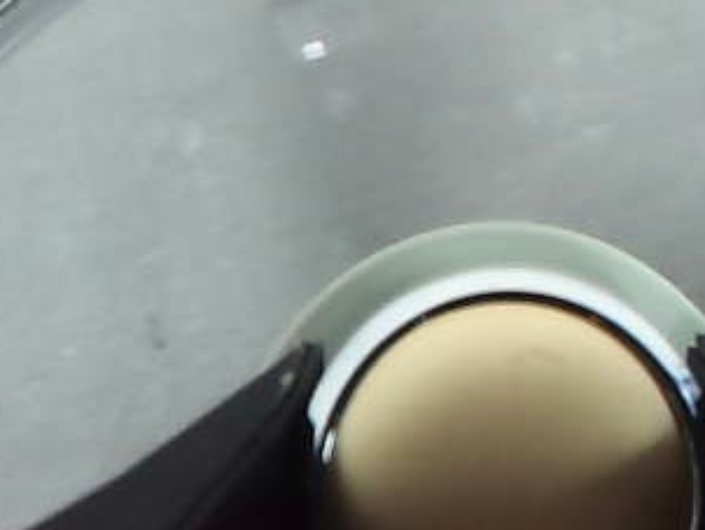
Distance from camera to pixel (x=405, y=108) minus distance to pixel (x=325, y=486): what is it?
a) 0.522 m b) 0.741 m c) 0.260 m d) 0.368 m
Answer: d) 0.368 m
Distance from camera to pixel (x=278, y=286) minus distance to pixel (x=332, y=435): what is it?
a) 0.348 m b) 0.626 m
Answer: a) 0.348 m
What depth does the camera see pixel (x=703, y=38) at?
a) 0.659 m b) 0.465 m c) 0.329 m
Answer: b) 0.465 m
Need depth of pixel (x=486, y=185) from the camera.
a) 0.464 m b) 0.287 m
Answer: a) 0.464 m
